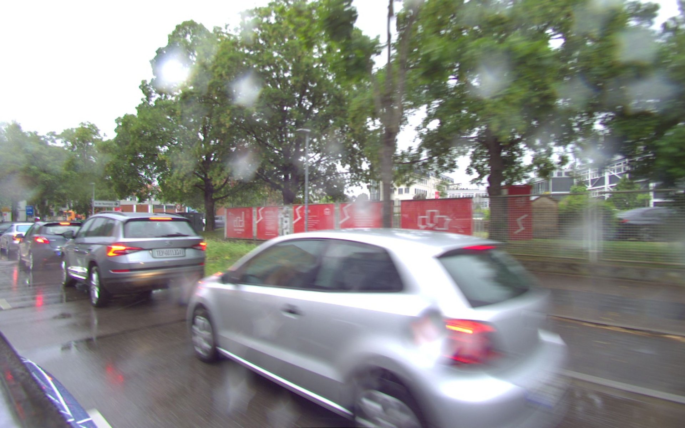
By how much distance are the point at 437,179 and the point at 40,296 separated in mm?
14817

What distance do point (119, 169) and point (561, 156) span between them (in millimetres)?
21674

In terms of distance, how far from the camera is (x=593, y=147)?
13.4m

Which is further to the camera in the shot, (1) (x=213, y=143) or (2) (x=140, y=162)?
(2) (x=140, y=162)

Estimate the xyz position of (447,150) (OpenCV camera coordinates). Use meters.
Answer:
(3.65, -2.01, 11.78)

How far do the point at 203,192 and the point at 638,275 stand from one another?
23488mm

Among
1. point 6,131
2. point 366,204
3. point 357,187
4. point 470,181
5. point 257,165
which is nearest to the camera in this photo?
point 366,204

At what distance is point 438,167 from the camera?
15847mm

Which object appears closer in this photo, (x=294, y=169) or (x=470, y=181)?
(x=470, y=181)

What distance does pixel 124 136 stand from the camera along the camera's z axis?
1944 cm

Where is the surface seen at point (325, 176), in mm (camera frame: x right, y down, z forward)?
(-680, -2003, 20277)

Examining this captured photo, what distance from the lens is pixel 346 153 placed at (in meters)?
22.3

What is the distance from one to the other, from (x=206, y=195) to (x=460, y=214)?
64.4 ft

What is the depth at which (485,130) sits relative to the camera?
1229 cm

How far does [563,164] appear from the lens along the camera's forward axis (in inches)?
582

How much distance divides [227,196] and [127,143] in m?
7.53

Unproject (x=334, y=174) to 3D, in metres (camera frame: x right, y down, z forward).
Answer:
(-0.16, -2.16, 20.63)

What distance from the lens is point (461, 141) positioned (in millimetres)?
11729

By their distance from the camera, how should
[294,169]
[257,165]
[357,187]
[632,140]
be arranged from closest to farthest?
[632,140], [257,165], [294,169], [357,187]

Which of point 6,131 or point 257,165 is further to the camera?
point 6,131

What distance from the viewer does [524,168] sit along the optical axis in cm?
1632

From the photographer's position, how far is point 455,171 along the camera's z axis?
52.2ft

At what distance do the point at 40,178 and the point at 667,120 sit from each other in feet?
128
